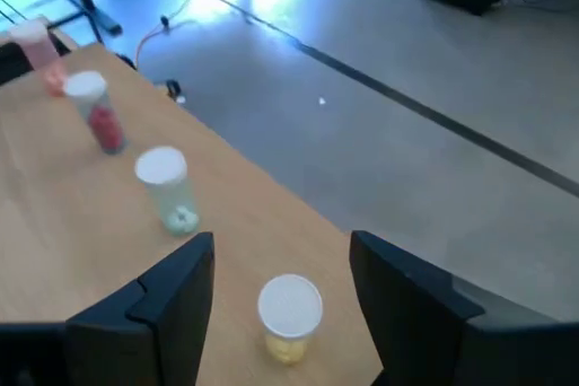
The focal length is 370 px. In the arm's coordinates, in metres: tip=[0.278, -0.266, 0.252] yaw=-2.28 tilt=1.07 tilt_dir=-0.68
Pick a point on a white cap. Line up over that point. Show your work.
White cap: at (289, 297)
Going straight down, the gripper lands at: (287, 308)
Offset right in the image ≈ 0.001 m
Offset up in the image ≈ 0.005 m
Image right, in the arm's axes = (cos(yaw), sin(yaw)) = (cos(-2.28), sin(-2.28)) = (-0.651, -0.759)
Image up, in the arm's axes = (-sin(yaw), cos(yaw)) = (0.759, -0.651)
Move = offset right × image right + offset up × image up = 0.001 × (-0.651, -0.759) + 0.005 × (0.759, -0.651) = (0.003, -0.004) m
Goal = tip + move = (0.278, -0.266) + (0.003, -0.004) = (0.281, -0.270) m
Length of the move = √(0.003² + (-0.004)²) = 0.005 m
Lined up to begin with (within 0.02 m)? 0.005 < 0.02, so yes
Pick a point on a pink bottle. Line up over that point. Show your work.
Pink bottle: at (28, 34)
Going straight down, the gripper lands at: (287, 308)
Offset right in the image ≈ -0.193 m
Offset up in the image ≈ 0.219 m
Image right, in the arm's axes = (cos(yaw), sin(yaw)) = (cos(-2.28), sin(-2.28)) = (-0.651, -0.759)
Image up, in the arm's axes = (-sin(yaw), cos(yaw)) = (0.759, -0.651)
Move = offset right × image right + offset up × image up = -0.193 × (-0.651, -0.759) + 0.219 × (0.759, -0.651) = (0.292, 0.004) m
Goal = tip + move = (0.278, -0.266) + (0.292, 0.004) = (0.570, -0.262) m
Length of the move = √(0.292² + 0.004²) = 0.292 m
Lined up to begin with (within 0.02 m)? 0.292 ≥ 0.02, so no
